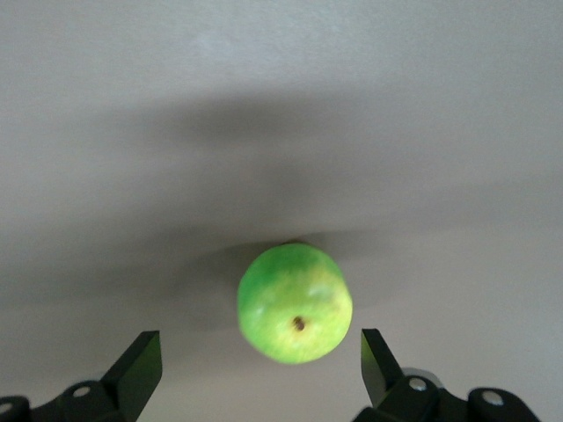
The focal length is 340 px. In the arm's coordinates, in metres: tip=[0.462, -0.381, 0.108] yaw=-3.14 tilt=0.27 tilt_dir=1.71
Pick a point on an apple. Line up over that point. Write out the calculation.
Apple: pixel (294, 299)
Where the gripper would land: (262, 233)
Gap right in the image: about 0.020 m
Gap up in the image: about -0.019 m
Image right, in the arm's axes = (cos(yaw), sin(yaw)) = (cos(-3.14), sin(-3.14)) = (-1.000, -0.002)
Image up, in the arm's axes = (-sin(yaw), cos(yaw)) = (0.002, -1.000)
Move = gap right * image right + gap up * image up = 0.020 * (-1.000, -0.002) + (-0.019) * (0.002, -1.000) = (-0.020, 0.019) m
New position = tip + move = (0.462, -0.381) + (-0.020, 0.019) = (0.442, -0.362) m
Distance to move = sqrt((-0.020)^2 + 0.019^2) = 0.028 m
Already lined up (within 0.02 m)? 0.028 >= 0.02, so no
